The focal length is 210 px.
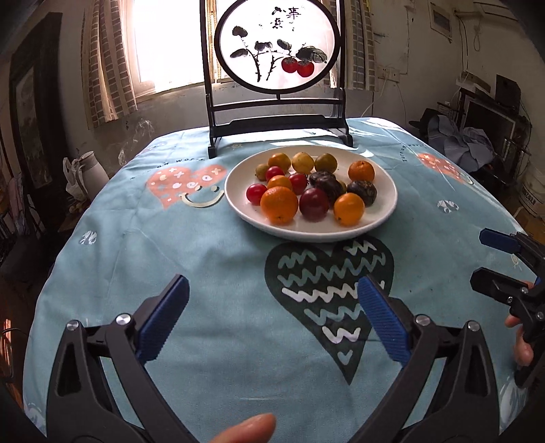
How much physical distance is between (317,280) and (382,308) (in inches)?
5.03

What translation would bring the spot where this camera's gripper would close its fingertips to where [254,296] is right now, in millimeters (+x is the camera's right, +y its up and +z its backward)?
(-18, -44, -62)

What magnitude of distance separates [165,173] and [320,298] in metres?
0.358

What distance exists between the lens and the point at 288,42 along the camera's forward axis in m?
0.370

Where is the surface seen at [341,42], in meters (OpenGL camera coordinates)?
(0.167, 0.421, -0.357)

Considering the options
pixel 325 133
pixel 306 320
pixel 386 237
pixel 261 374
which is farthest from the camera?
pixel 325 133

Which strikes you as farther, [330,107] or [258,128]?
[330,107]

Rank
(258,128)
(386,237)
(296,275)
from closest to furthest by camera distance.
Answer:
(296,275)
(386,237)
(258,128)

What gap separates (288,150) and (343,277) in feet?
0.892

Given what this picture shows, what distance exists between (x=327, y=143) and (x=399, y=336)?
19.07 inches

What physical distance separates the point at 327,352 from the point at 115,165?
56.69 inches

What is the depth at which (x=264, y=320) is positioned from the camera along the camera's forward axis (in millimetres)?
173

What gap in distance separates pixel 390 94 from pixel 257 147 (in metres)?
1.129

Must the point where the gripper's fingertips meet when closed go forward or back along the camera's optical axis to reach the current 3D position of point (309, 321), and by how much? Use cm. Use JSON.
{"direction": "forward", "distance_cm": 3.9}

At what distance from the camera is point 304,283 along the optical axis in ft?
0.671

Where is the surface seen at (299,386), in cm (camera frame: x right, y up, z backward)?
(2.1, -13.4, -12.3)

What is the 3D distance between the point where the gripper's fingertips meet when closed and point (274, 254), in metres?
0.094

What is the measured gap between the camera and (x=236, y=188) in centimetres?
31.2

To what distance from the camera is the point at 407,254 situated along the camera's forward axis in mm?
214

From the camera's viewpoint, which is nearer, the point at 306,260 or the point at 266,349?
the point at 266,349

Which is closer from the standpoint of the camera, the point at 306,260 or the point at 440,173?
the point at 306,260

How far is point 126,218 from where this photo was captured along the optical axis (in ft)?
0.892

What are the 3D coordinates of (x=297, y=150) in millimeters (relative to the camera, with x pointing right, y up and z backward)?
(50, 128, -395)

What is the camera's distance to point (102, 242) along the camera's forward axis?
0.763 feet

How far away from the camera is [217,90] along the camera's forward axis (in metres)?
0.941

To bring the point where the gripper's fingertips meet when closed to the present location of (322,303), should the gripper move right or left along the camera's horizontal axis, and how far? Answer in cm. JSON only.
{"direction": "right", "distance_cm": 4.7}

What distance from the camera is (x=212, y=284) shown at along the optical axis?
0.200 m
